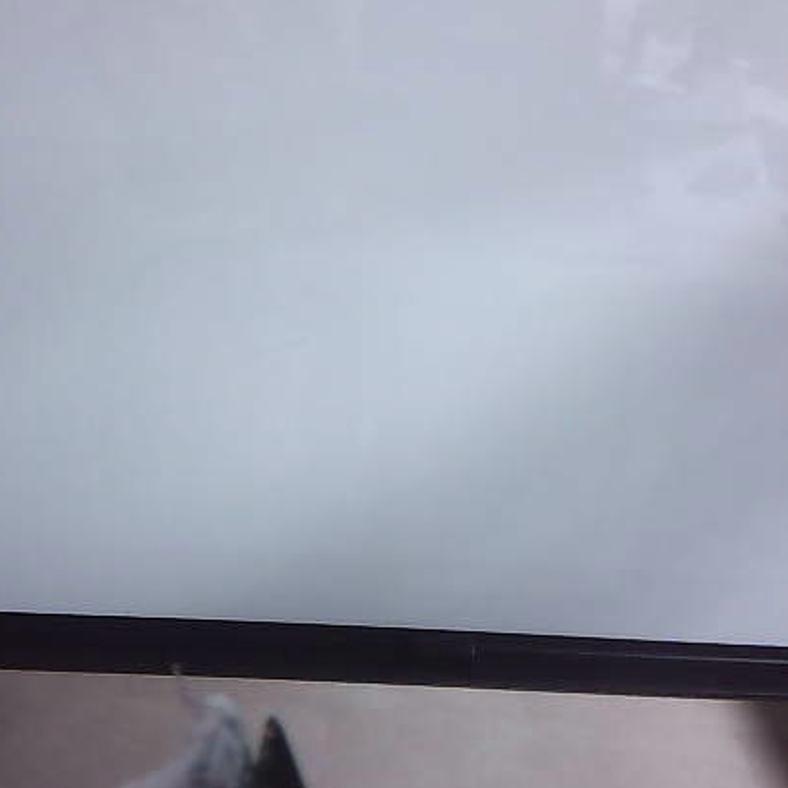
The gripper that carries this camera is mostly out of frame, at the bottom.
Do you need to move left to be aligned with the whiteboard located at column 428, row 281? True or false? False.
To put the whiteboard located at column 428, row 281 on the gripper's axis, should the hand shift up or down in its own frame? Down.
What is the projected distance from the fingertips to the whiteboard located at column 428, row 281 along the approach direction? 296 mm.
